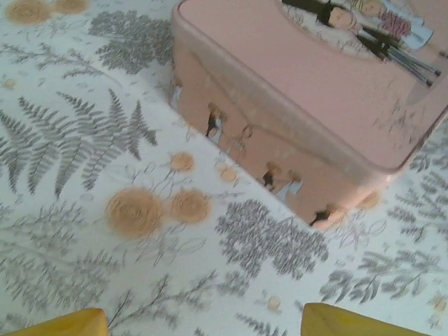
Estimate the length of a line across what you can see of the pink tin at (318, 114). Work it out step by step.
Actual size ≈ 18.8 cm
Edge pixels: (180, 114), (445, 114)
Apparent size = 445 − 180 = 265 px
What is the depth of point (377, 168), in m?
0.179
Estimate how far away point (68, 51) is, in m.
0.300
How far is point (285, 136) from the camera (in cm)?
21.0
